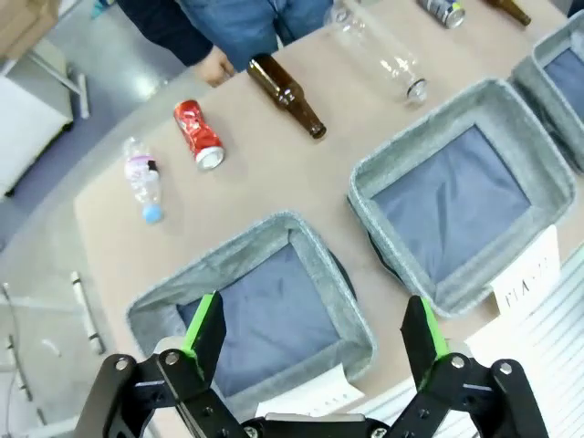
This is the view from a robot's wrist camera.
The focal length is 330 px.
From where the picture was taken, the spot at pixel (172, 369) is about 3.7 inches away.
Comparing the spot at pixel (237, 238) and the spot at pixel (496, 57), the more distant object is the spot at pixel (496, 57).
Straight-line distance, the spot at pixel (261, 120) to the spot at pixel (172, 369): 18.5 inches.
Measured from the camera, the spot at pixel (121, 203) is 19.8 inches away.
The Euclidean distance from the spot at pixel (237, 238) to the spot at pixel (496, 57) measures 23.3 inches.
The spot at pixel (324, 115) appears at a camera distance of 19.9 inches.
